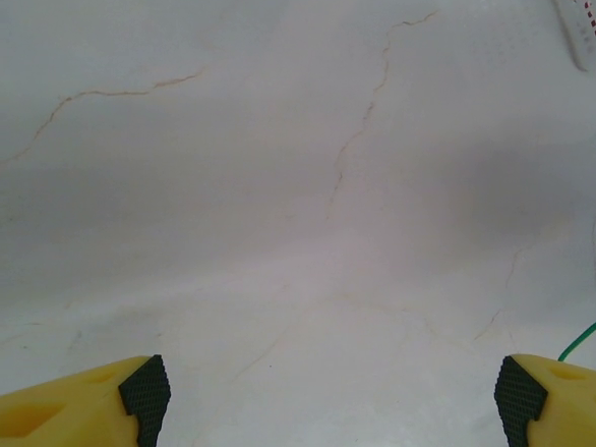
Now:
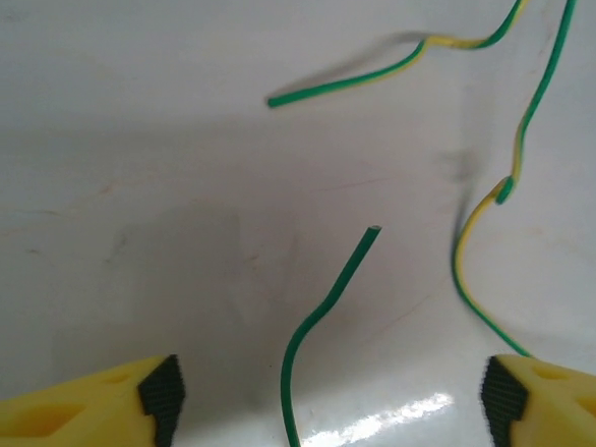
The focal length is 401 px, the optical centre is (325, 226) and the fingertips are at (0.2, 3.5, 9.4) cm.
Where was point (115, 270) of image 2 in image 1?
[74, 353]
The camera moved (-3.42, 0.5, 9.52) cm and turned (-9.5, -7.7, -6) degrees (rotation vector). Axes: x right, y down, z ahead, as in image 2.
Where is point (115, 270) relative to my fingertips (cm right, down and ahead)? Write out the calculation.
Match in image 1: (74, 353)
Lens distortion: too large to triangulate
Depth by eye ≈ 10.2 cm
Right of the camera = (x - centre x) * depth / focal length = (115 - 325) * 10.2 / 401 = -5.3 cm
Down from the camera = (y - centre y) * depth / focal length = (270 - 226) * 10.2 / 401 = 1.1 cm
From the fingertips = (right, down, depth) - fingertips = (-5.3, 1.1, 10.2) - (0.2, 3.5, 9.4) = (-5.5, -2.4, 0.8) cm
If I closed now, would that point be between the fingertips? no
